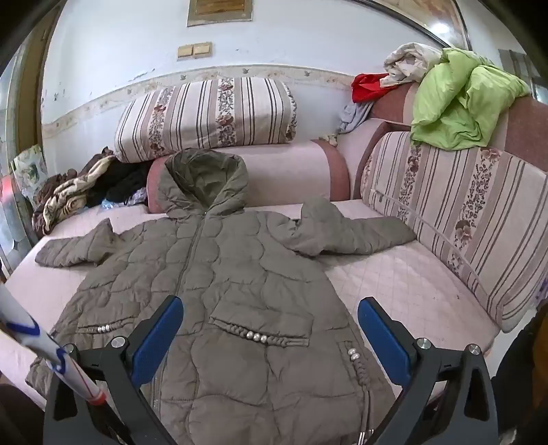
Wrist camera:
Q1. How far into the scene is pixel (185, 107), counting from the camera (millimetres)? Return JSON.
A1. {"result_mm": 663}

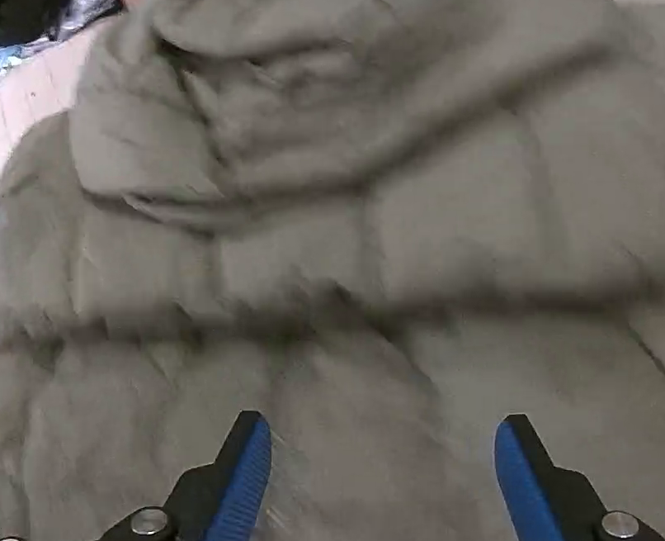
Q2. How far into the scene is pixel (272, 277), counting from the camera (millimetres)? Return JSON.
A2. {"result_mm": 201}

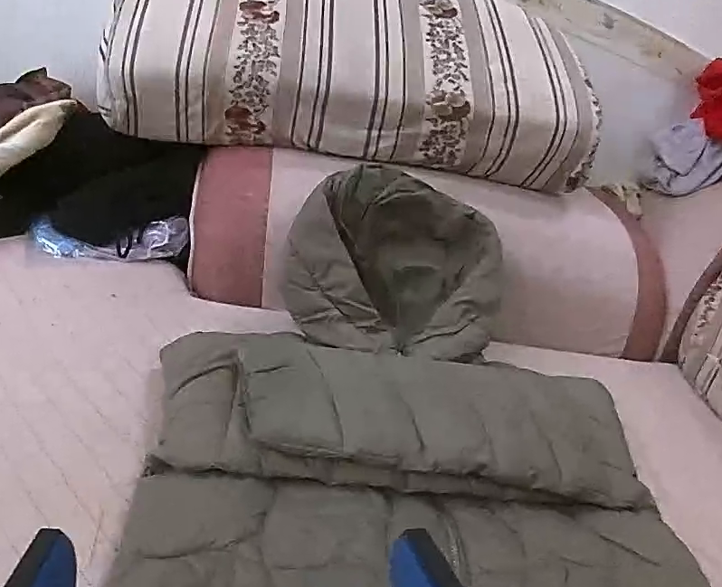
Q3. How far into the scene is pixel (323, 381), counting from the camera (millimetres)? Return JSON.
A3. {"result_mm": 471}

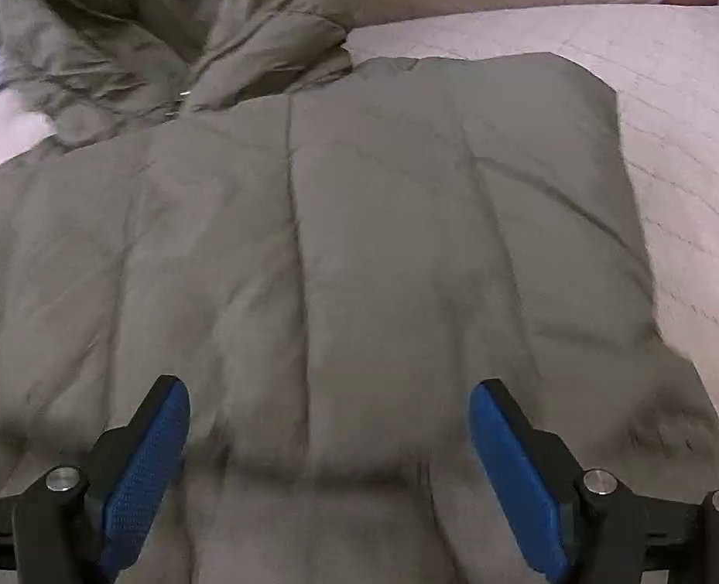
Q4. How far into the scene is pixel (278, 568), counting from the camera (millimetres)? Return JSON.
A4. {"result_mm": 137}

